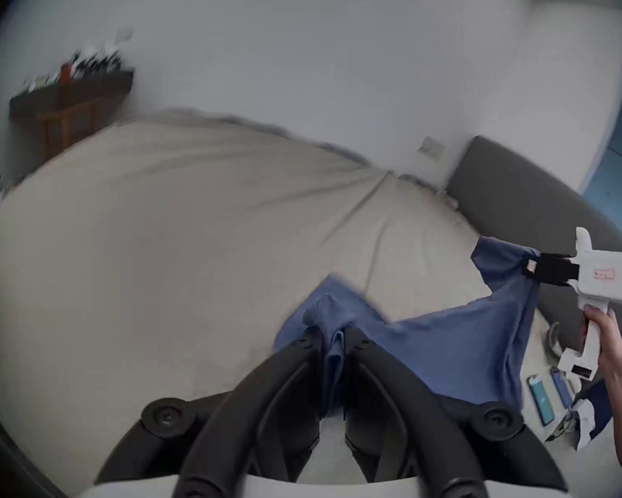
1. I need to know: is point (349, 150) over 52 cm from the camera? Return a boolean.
True
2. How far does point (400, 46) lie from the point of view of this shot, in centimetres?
Looks like 79.8 cm.
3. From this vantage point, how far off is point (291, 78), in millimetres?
About 958 mm.
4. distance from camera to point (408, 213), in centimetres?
I'd say 84.2 cm.
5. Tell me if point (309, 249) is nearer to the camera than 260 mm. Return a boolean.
False
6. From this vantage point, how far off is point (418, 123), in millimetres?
Point (418, 123) sits about 1098 mm away.
